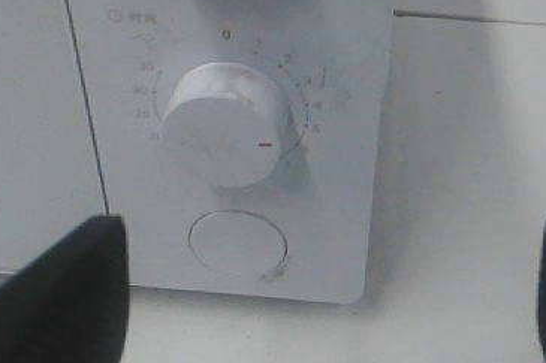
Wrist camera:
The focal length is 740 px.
the button at pixel (235, 242) side relative to gripper (left/right)	left
TCP approach offset of the button at pixel (235, 242)	0.129 meters
